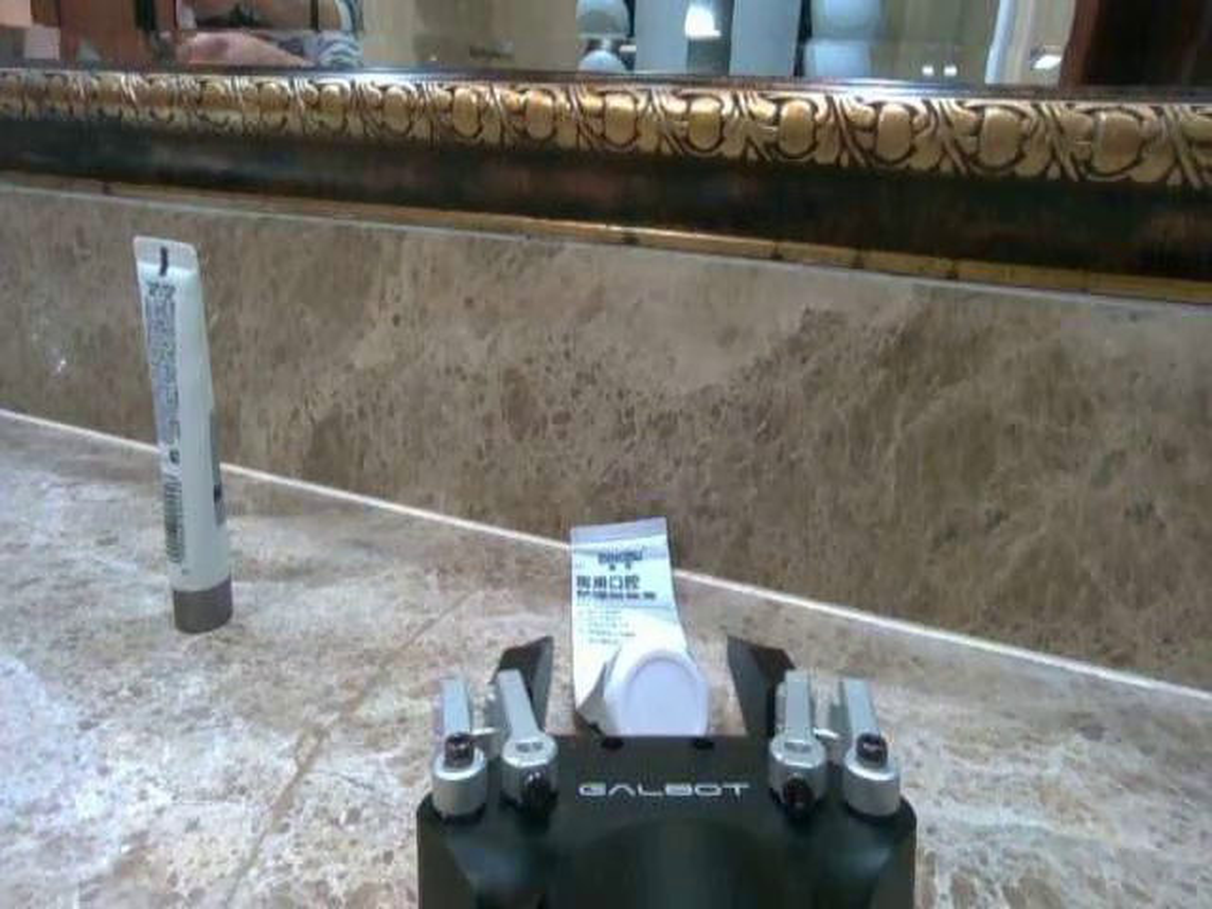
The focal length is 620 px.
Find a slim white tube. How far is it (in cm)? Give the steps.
Pixel: (180, 432)
Endpoints: (155, 436), (215, 430)
Span in pixels = √((215 − 155)² + (436 − 430)²) = 60 px
Physical span ≈ 2.2 cm
Depth = focal length × physical span ÷ span in pixels = 620 × 2.2 ÷ 60 = 22.7 cm
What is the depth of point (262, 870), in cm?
16.5
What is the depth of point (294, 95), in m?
0.327
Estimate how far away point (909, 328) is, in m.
0.269
